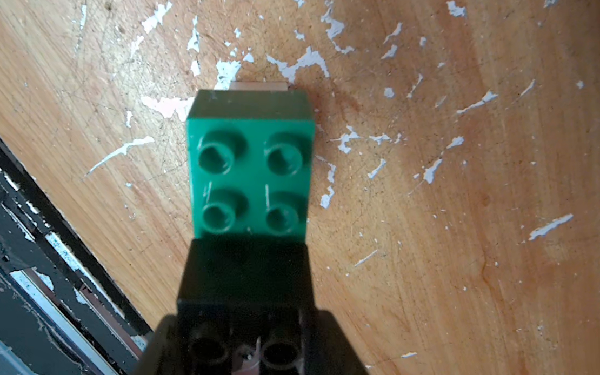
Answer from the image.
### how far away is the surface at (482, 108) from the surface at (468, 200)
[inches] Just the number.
2

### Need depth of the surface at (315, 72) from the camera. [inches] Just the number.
8

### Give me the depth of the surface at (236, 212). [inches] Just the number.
4

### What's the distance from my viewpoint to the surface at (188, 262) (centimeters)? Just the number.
9

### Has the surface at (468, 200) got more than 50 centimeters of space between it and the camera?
Nope

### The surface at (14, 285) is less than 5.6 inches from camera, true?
Nope

